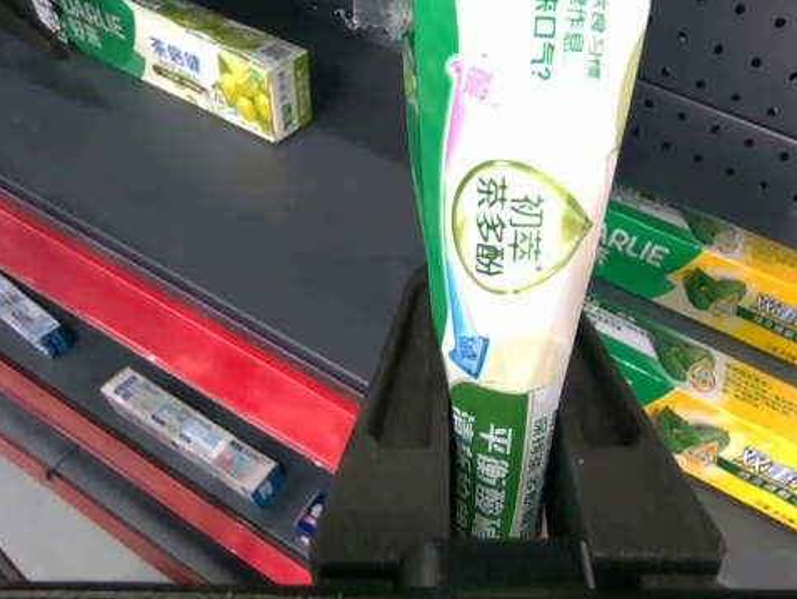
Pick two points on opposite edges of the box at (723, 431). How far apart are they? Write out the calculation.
Actual size: about 5.5 cm
Edges: (701, 479), (753, 369)
Apparent size = sqrt((753 - 701)^2 + (479 - 369)^2) = 122 px
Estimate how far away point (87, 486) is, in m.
1.02
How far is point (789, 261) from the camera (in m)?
0.28
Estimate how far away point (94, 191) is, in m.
0.32
